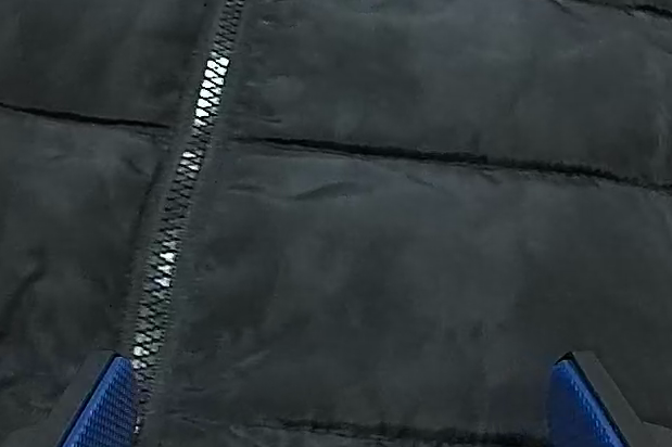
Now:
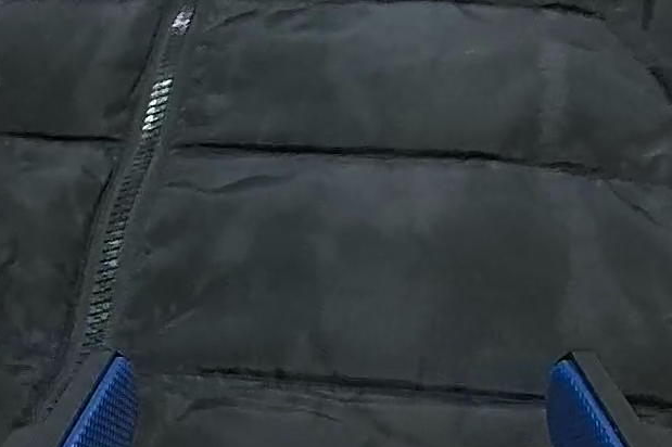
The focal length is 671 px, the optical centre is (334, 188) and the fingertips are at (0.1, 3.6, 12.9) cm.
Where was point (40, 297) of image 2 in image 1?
[75, 322]
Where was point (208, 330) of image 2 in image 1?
[286, 372]
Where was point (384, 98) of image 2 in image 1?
[477, 97]
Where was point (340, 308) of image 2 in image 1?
[439, 346]
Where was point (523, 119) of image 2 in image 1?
[627, 134]
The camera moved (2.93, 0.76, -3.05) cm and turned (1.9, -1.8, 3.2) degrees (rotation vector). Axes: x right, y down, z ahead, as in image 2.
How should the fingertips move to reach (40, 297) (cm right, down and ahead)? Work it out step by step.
Same point in image 1: (75, 322)
Lens distortion: too large to triangulate
Depth by eye ~ 17.3 cm
Right of the camera ~ -8.2 cm
Down from the camera ~ 3.0 cm
From the fingertips = (right, down, depth) - fingertips = (-8.2, 3.0, 17.3) - (0.1, 3.6, 12.9) = (-8.3, -0.6, 4.4) cm
Between the fingers? no
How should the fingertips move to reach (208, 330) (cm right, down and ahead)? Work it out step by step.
Same point in image 1: (286, 372)
Lens distortion: small
Corrected for the turn = (286, 372) rotated by (-1.9, 1.8, -3.2) degrees = (318, 398)
Parallax in x = 318 - 208 = 110 px
Pixels from centre = 318 - 334 = -16 px
Depth = (focal length * move right - pixels from centre * move ahead) / parallax = (671 * 2.93 - (-16) * (-3.05)) / 110 = (1966.03 - 48.8) / 110 = 1917.23 / 110 = 17.4 cm
Right of the camera = (x - centre x) * depth / focal length = (208 - 334) * 17.4 / 671 = -3.3 cm
Down from the camera = (y - centre y) * depth / focal length = (330 - 188) * 17.4 / 671 = 3.7 cm
From the fingertips = (right, down, depth) - fingertips = (-3.3, 3.7, 17.4) - (0.1, 3.6, 12.9) = (-3.4, 0.1, 4.5) cm
Between the fingers? no
